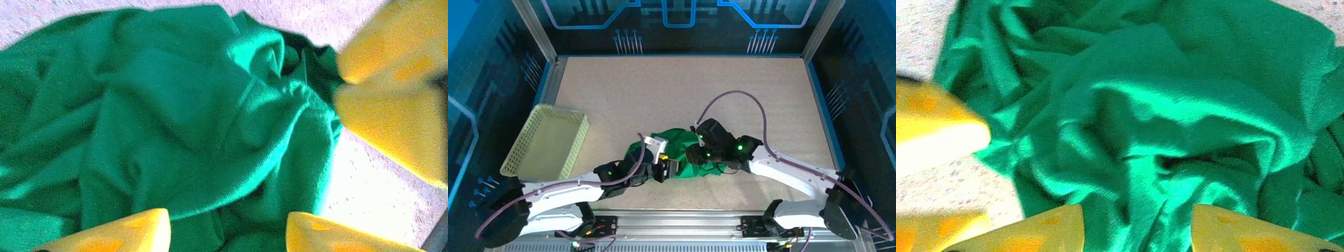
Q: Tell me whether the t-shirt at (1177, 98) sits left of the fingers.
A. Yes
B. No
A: B
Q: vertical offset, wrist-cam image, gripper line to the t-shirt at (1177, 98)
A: Up: 2.0 cm
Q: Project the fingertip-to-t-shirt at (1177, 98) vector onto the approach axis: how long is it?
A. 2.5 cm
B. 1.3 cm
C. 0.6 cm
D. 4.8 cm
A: D
